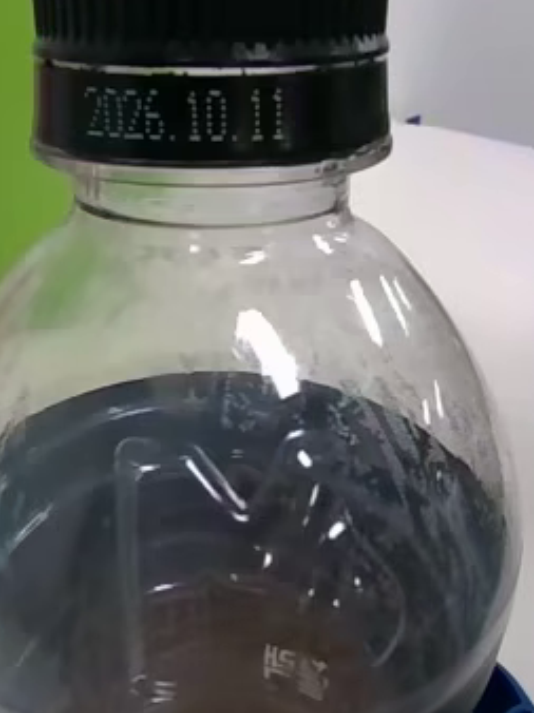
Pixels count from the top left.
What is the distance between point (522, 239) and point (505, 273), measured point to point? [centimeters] about 7.5 centimeters
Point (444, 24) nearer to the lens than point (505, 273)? no
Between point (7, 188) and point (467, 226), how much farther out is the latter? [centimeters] about 22.4 centimeters
